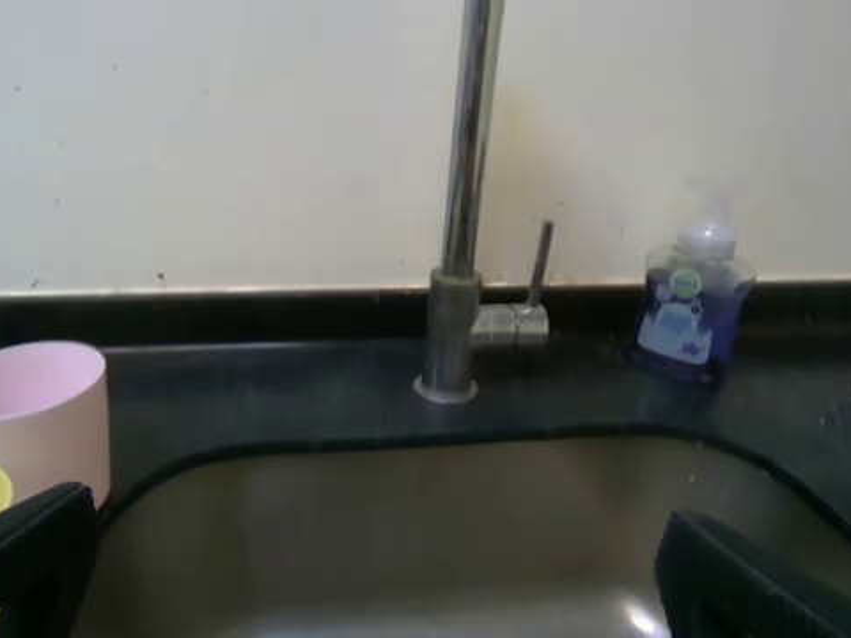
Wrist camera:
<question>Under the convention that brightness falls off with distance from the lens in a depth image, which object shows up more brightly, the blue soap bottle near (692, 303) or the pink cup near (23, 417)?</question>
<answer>the pink cup</answer>
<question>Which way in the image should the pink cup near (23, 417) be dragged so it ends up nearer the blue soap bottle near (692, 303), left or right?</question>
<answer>right</answer>
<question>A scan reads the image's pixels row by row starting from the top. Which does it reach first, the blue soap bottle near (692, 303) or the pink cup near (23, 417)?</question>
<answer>the blue soap bottle</answer>
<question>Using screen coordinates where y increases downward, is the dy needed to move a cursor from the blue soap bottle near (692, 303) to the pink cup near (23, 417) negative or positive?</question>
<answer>positive</answer>
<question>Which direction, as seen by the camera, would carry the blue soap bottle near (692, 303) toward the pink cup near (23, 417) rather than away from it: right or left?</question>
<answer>left</answer>
